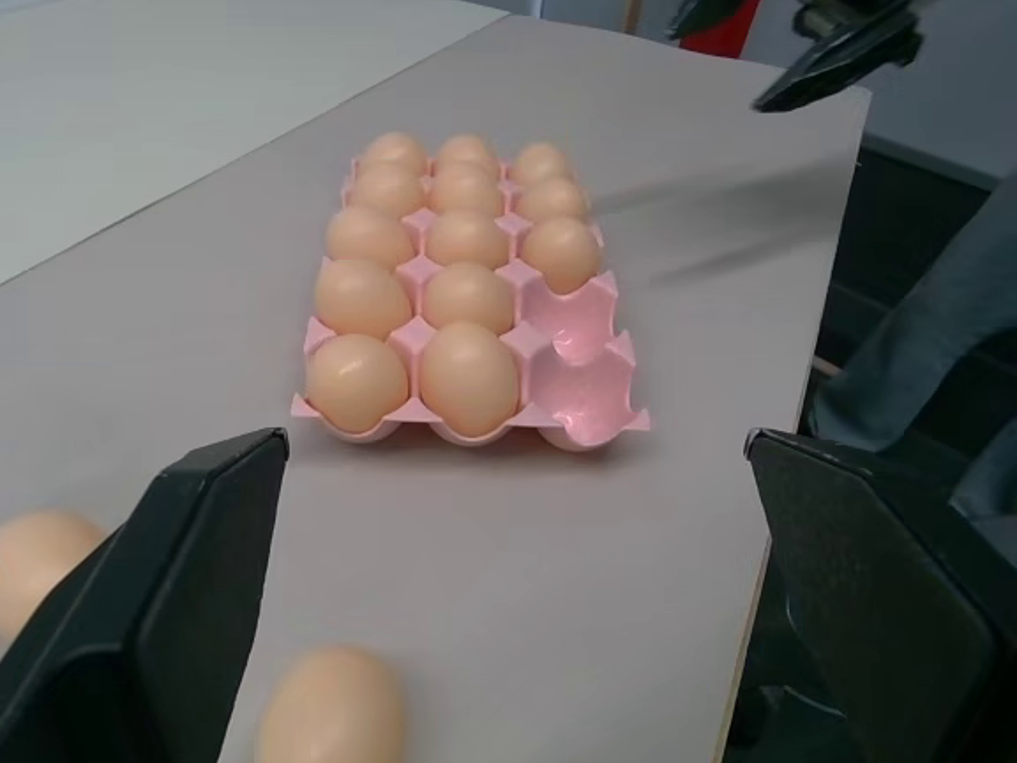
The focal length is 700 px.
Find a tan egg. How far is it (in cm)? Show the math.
Position in the image: (336, 721)
Endpoints: (260, 728), (406, 728)
Size in the image = 406 - 260 = 146 px
True size ~ 3.6 cm
Distance from the camera = focal length * true size / size in the image = 700 * 3.6 / 146 = 17.3 cm
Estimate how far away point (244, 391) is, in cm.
29.4
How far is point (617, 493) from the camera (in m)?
0.263
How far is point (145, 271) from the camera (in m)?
0.350
